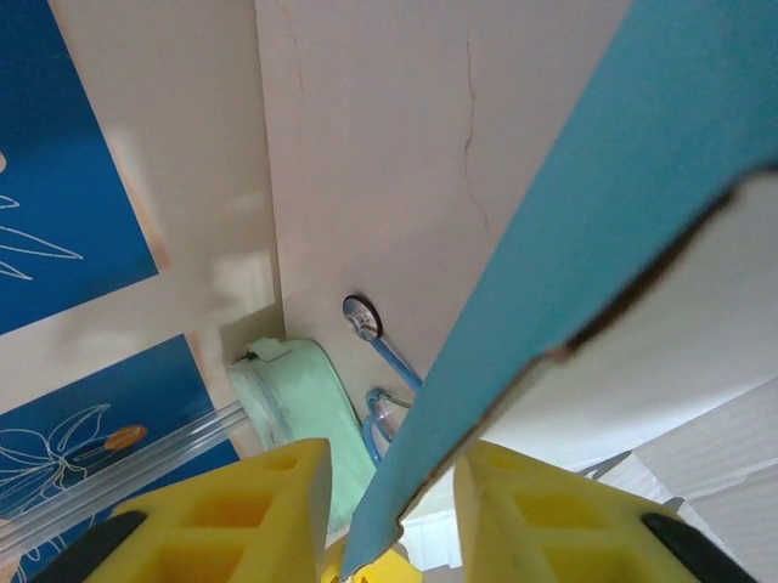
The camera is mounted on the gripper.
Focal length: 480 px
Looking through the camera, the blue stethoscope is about 47.4cm away.
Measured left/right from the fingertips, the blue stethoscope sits 0.4cm left.
